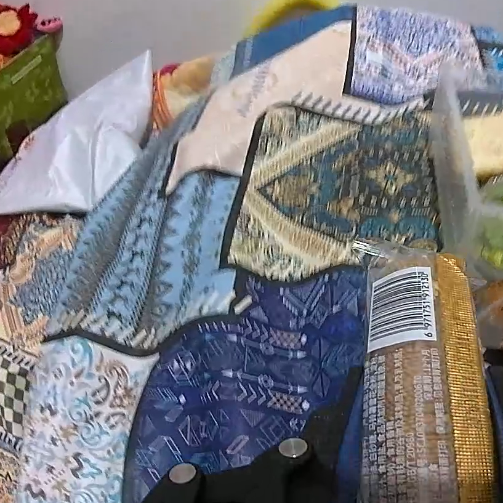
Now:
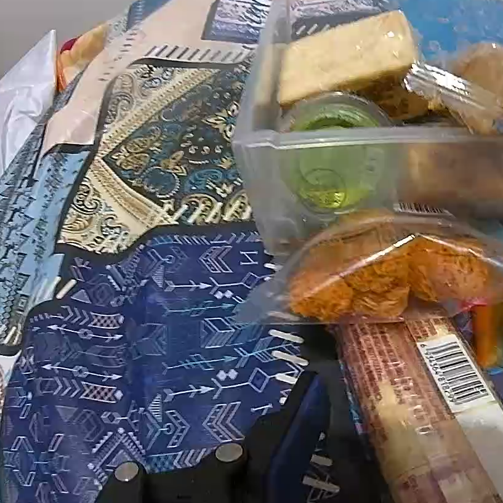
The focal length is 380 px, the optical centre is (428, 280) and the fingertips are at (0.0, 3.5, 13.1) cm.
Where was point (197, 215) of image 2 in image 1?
[378, 257]
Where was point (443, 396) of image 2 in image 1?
out of view
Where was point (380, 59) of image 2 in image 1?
out of view
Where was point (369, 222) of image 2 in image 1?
out of view
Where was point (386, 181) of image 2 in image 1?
out of view
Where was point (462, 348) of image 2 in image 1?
out of view
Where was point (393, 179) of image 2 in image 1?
out of view
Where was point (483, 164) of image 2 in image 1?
out of view
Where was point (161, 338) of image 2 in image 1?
[360, 358]
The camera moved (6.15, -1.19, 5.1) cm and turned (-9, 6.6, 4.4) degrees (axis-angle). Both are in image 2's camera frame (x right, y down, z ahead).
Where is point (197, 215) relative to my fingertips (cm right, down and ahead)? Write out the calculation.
Match in image 1: (378, 257)
Lens distortion: too large to triangulate
Depth: about 16.9 cm
Right of the camera: about -12.0 cm
Down from the camera: about -3.4 cm
Offset = (right, down, depth) - fingertips = (-12.0, -3.4, 16.9) - (0.0, 3.5, 13.1) = (-12.0, -6.9, 3.8) cm
Between the fingers? no
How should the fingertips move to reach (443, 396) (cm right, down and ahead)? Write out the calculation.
Match in image 1: out of view, so can't triangulate
Depth: about 11.0 cm
Right of the camera = (x - centre x) * depth / focal length = (443 - 428) * 11.0 / 380 = 0.4 cm
Down from the camera = (y - centre y) * depth / focal length = (396 - 280) * 11.0 / 380 = 3.4 cm
Offset = (right, down, depth) - fingertips = (0.4, 3.4, 11.0) - (0.0, 3.5, 13.1) = (0.4, -0.1, -2.1) cm
Between the fingers? yes
